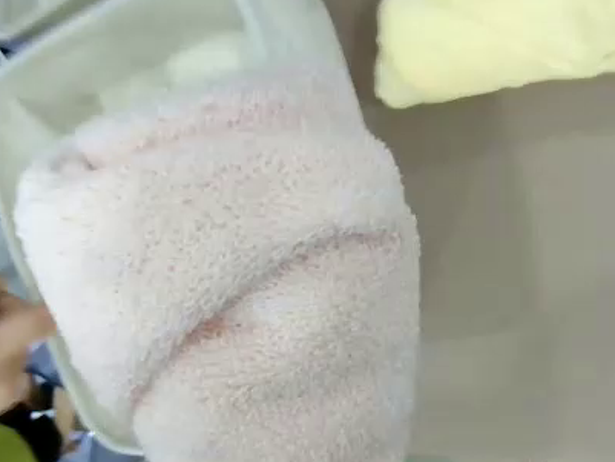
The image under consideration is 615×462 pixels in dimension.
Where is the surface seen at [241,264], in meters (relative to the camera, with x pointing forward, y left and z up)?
(0.091, 0.011, -0.006)

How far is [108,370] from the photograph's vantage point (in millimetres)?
94

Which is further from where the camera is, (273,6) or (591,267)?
(591,267)

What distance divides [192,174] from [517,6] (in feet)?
0.827

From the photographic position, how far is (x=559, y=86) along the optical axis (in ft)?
1.113

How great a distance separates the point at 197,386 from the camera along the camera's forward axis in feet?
0.301

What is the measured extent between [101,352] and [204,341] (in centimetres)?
1.9

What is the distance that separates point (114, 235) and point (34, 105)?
1.124 feet

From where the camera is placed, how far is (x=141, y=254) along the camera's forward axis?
90 millimetres

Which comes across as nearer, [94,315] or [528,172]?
[94,315]

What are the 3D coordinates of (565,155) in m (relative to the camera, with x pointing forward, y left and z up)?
(0.350, -0.175, 0.053)

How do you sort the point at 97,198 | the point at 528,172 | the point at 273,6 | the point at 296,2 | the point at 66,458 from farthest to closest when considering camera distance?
the point at 66,458 → the point at 528,172 → the point at 296,2 → the point at 273,6 → the point at 97,198

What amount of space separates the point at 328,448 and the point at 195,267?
4.1cm

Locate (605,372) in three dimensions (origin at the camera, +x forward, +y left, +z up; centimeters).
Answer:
(37.5, -22.9, -10.3)

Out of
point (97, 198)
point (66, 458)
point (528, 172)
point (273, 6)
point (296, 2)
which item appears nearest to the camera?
point (97, 198)

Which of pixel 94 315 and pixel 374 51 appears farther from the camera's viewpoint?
pixel 374 51

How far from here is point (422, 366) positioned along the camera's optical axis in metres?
0.423

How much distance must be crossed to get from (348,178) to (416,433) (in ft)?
1.297

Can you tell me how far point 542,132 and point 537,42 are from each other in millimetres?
85

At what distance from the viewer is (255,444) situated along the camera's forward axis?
93 millimetres

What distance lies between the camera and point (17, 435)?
1507mm

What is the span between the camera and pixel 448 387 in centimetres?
42.0

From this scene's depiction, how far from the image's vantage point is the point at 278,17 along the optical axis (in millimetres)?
280
